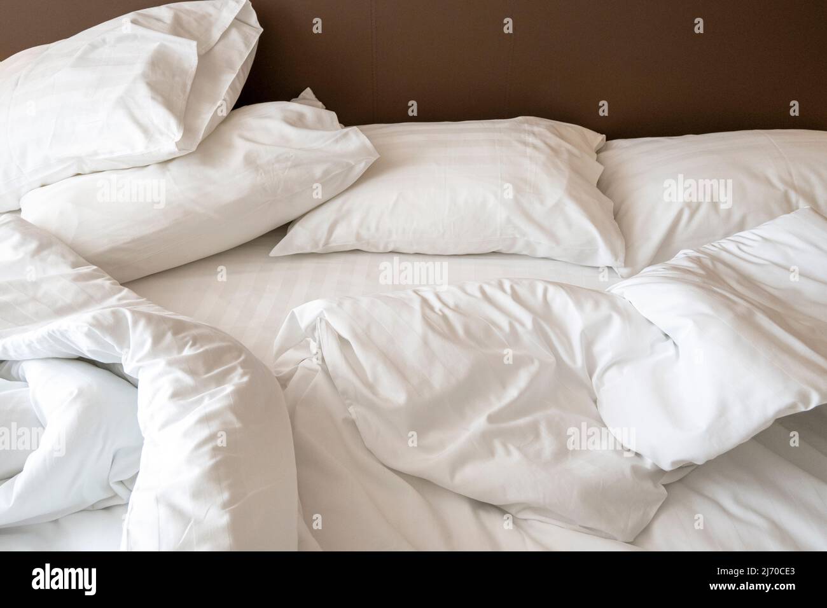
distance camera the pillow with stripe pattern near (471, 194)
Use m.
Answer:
2.07
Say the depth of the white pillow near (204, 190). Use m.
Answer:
1.97
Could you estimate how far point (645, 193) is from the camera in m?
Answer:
2.17
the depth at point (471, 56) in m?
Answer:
2.41
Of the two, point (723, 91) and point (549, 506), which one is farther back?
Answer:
point (723, 91)
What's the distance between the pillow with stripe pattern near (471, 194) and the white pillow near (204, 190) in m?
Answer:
0.52
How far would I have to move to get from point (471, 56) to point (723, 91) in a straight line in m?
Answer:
0.61
